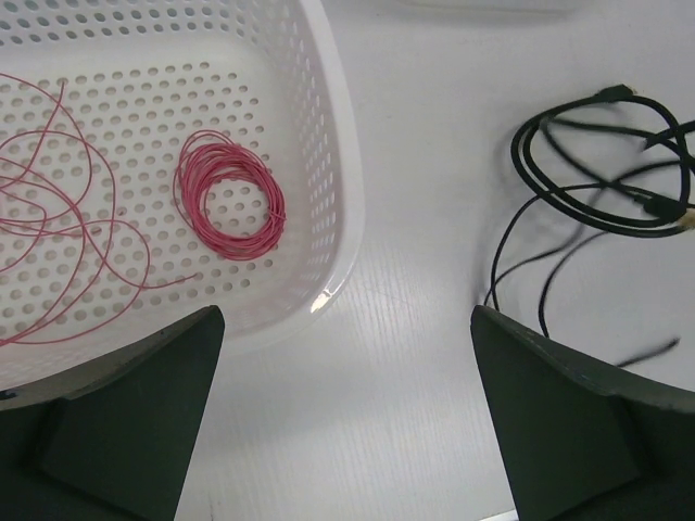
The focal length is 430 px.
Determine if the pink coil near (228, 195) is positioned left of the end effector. Yes
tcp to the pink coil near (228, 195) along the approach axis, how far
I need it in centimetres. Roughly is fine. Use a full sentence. Only counting the approach direction, the pink coil near (228, 195) is forward of the fingertip plane by 15 centimetres.
